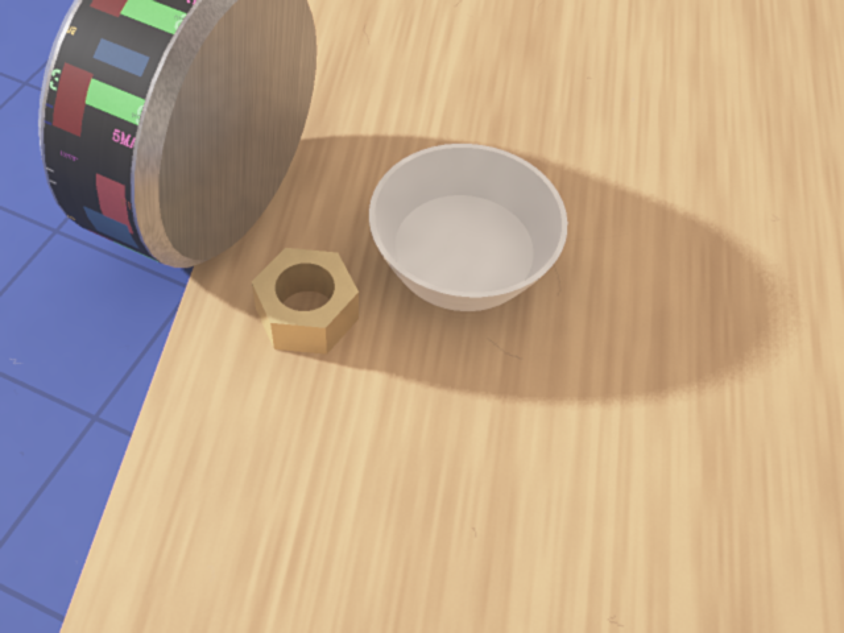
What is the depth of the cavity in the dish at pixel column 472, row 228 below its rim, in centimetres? Roughly 1.5 cm.
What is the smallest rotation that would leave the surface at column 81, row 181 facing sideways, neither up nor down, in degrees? Roughly 10 deg.
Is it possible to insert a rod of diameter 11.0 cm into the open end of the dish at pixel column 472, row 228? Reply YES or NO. NO.
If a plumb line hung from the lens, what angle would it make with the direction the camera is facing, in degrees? Roughly 34 deg.
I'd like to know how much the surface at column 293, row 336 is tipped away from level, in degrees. Roughly 90 deg.
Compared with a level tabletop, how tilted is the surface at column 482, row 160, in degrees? Roughly 70 deg.
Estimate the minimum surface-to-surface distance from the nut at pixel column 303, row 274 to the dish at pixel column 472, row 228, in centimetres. Roughly 1.1 cm.
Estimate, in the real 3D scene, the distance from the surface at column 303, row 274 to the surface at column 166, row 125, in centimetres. Roughly 6.6 cm.
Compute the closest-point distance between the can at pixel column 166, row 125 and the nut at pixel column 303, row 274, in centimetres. Roughly 1.5 cm.
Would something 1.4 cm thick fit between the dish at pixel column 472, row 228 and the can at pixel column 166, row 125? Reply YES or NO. YES.
